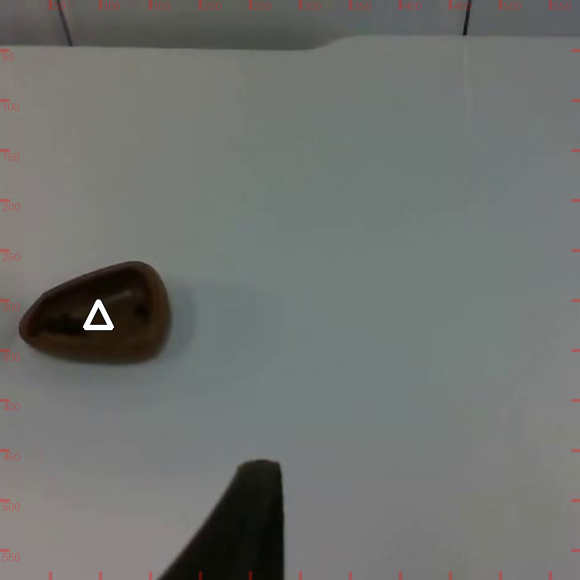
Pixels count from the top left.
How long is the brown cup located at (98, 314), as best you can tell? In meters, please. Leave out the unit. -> 0.093
